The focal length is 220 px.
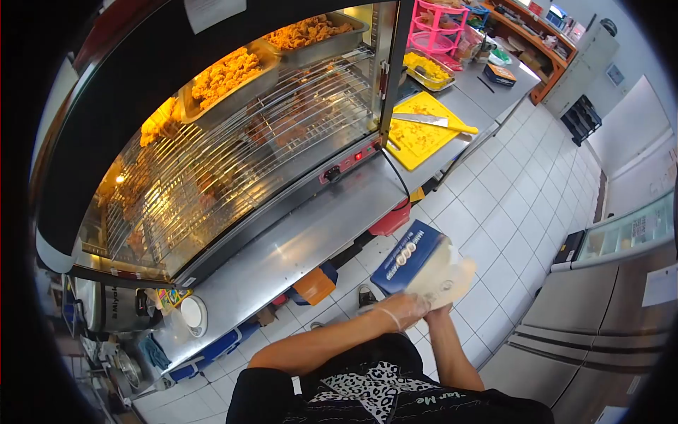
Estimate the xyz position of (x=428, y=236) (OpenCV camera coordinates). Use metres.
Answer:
(0.148, 0.058, 0.472)

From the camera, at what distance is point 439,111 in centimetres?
78.3

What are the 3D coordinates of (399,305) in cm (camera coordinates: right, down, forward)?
(7.1, 18.5, 38.9)

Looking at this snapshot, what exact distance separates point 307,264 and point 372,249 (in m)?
0.90

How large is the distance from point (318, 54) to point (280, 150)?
305mm

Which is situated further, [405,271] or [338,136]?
[338,136]

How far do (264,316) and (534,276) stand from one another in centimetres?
207.9

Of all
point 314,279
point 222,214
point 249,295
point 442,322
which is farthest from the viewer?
point 314,279

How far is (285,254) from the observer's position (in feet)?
2.05

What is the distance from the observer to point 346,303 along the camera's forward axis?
1.35 metres

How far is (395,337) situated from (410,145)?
622mm

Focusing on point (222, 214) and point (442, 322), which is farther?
point (222, 214)

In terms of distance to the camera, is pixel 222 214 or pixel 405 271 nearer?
pixel 405 271

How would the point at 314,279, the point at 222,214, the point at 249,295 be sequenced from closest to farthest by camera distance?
the point at 222,214 → the point at 249,295 → the point at 314,279

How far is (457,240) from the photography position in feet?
4.87

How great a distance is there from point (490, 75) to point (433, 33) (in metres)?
0.41

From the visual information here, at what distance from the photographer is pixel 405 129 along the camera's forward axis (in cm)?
75.2

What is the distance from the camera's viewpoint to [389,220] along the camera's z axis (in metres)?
1.21

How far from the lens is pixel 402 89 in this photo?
2.755 ft

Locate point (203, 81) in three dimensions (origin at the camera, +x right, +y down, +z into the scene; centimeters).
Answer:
(-36.4, -29.3, 32.4)

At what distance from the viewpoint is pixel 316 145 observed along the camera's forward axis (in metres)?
0.60

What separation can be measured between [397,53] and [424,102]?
496 millimetres

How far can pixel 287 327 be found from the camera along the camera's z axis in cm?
135.6
